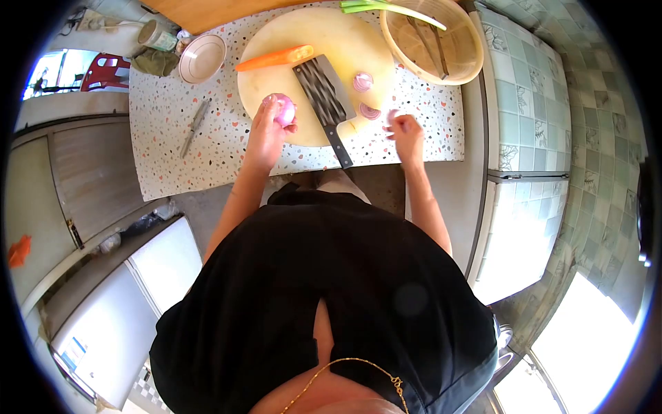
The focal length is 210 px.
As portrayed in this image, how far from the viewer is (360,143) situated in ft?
1.90

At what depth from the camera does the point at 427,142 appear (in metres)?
0.58

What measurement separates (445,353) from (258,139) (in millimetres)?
383

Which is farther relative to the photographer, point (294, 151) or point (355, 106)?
point (294, 151)

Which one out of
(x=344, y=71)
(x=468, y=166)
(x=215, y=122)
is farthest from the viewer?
(x=468, y=166)

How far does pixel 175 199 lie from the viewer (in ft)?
4.30

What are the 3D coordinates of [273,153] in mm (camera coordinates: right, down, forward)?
(-100, -103, 369)

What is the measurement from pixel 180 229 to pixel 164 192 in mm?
749

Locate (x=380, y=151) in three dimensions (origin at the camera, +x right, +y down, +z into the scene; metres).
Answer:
(0.149, -0.171, 0.588)

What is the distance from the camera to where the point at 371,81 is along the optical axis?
17.99 inches

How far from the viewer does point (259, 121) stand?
32.4 cm

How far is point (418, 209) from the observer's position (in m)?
0.40

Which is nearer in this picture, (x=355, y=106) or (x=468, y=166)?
(x=355, y=106)

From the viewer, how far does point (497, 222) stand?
0.53 metres

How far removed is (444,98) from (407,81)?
0.13 m

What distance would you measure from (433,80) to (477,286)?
28.62 inches

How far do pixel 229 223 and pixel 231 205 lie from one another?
31 mm

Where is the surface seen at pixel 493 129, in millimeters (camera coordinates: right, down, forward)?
(484, -239, 450)

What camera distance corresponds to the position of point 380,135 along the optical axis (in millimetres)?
568

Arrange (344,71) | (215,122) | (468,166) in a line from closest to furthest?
(344,71) < (215,122) < (468,166)

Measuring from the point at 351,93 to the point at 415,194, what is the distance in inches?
11.53

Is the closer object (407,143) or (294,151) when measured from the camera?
(407,143)

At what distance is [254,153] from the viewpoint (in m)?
0.33
